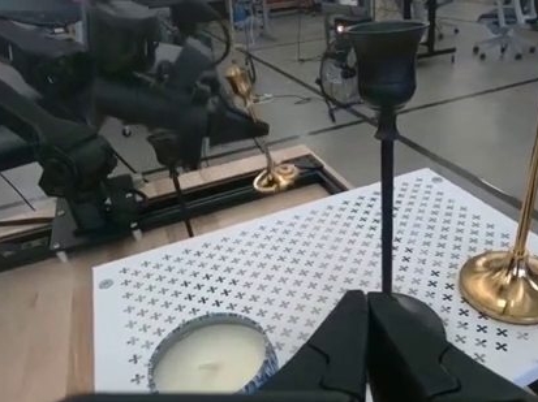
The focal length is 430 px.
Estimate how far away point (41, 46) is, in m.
0.477
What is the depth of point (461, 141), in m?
2.809
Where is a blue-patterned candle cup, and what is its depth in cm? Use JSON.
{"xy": [214, 357], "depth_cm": 20.7}
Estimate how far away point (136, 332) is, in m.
0.270
